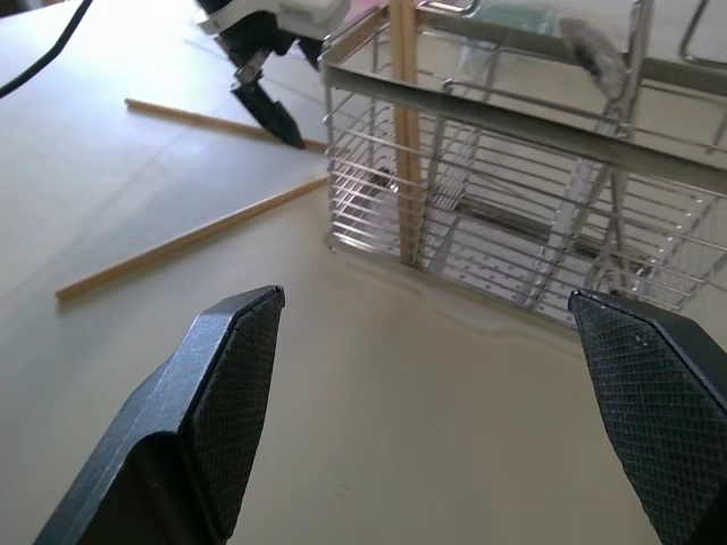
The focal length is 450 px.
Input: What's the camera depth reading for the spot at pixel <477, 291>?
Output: Close to 29.2 centimetres.
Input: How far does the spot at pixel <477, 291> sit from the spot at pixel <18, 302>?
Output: Straight line: 29.8 centimetres.
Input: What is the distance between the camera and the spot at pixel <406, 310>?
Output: 29.5 centimetres or so.
